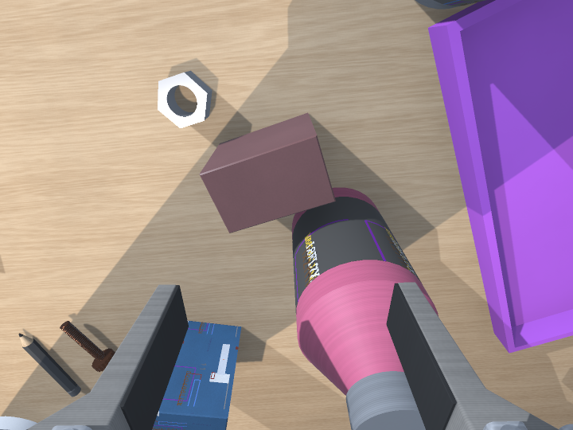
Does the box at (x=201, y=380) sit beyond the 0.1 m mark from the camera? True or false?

true

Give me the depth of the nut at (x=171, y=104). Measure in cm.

Approximately 17.0 cm.

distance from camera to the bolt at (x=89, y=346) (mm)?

Maybe 263 mm.

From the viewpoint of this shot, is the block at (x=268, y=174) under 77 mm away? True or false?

false

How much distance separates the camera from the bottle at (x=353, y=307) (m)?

The bottle at (x=353, y=307) sits about 0.120 m away.

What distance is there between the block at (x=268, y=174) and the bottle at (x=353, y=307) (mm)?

Approximately 70 mm.

